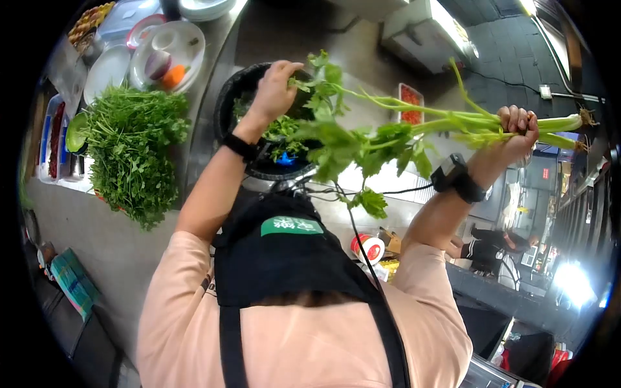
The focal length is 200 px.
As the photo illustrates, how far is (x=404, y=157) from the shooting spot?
0.260 metres

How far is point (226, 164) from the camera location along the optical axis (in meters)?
0.275

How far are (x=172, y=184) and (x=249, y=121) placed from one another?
299mm

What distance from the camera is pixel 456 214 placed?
29.3cm

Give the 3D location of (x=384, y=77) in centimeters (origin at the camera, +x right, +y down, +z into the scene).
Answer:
(69.6, -129.1, 184.9)

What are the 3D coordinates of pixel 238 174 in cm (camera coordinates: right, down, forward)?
(-13.3, -3.2, 29.6)

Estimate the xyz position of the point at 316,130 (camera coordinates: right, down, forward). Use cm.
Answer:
(-0.6, -7.0, 21.2)

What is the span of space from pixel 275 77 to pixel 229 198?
8.73 inches

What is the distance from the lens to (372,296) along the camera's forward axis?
233mm

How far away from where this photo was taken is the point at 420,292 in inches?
9.54

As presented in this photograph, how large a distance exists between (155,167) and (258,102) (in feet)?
0.923

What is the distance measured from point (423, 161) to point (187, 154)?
58.4cm

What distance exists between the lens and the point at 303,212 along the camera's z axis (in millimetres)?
505

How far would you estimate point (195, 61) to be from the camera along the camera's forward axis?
0.427 m

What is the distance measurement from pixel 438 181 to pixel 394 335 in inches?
9.44

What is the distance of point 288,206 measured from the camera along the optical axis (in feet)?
1.635

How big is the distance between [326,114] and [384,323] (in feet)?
0.836

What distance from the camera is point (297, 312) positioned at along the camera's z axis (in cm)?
19.0
